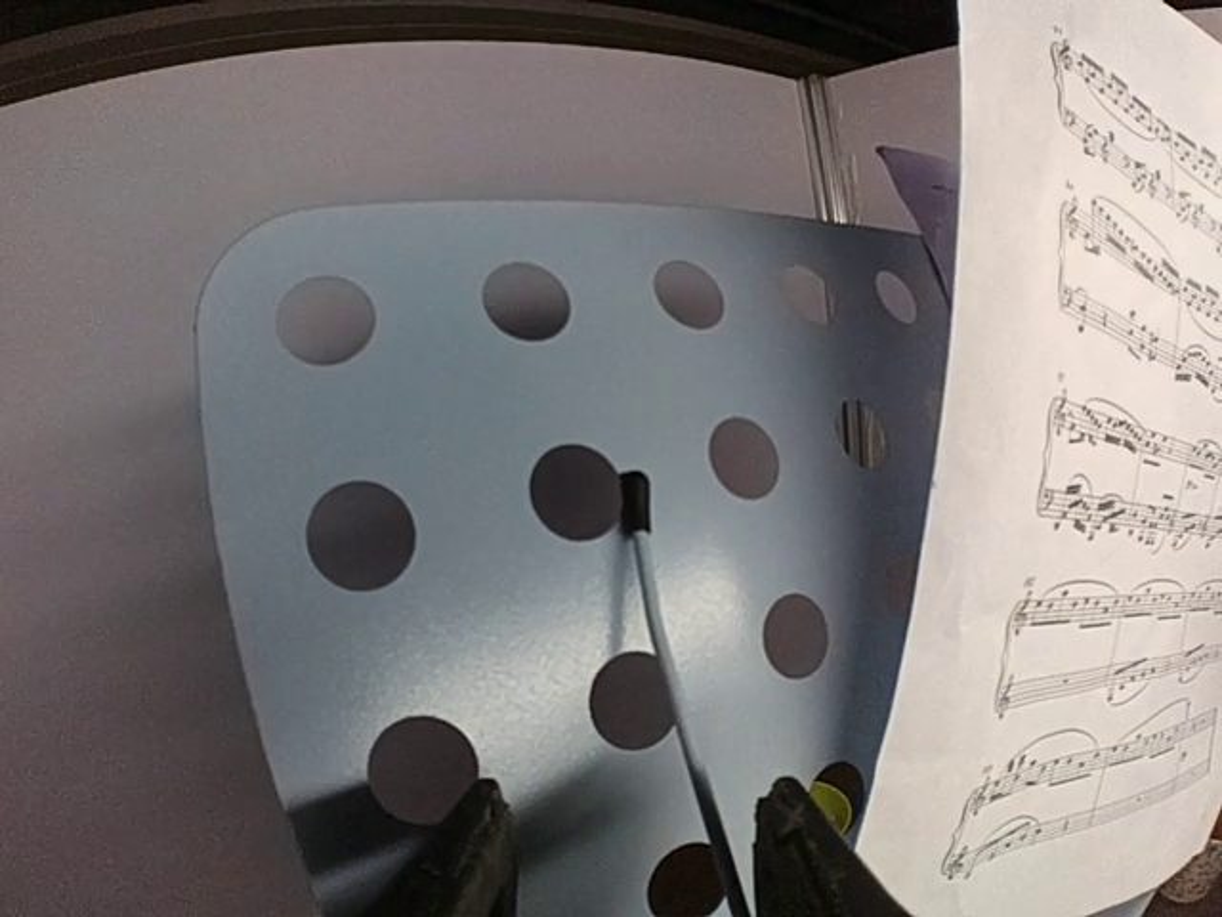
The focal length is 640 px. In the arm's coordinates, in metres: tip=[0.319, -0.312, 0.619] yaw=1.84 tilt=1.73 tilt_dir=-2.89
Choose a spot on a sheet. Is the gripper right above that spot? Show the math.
Sheet: pixel (1045, 782)
Spot straight below the gripper: (652, 894)
Error right in the image ~ 0.101 m
Error up in the image ~ 0.030 m
Image right, in the arm's axes = (cos(yaw), sin(yaw)) = (cos(1.84), sin(1.84)) = (-0.266, 0.964)
Image up, in the arm's axes = (-sin(yaw), cos(yaw)) = (-0.964, -0.266)
Move = error right * image right + error up * image up = 0.101 * (-0.266, 0.964) + 0.030 * (-0.964, -0.266) = (-0.056, 0.089) m
Goal = tip + move = (0.319, -0.312) + (-0.056, 0.089) = (0.263, -0.223) m
Distance to move = sqrt((-0.056)**2 + 0.089**2) = 0.105 m
Lined up (within 0.02 m)? 0.105 >= 0.02, so no
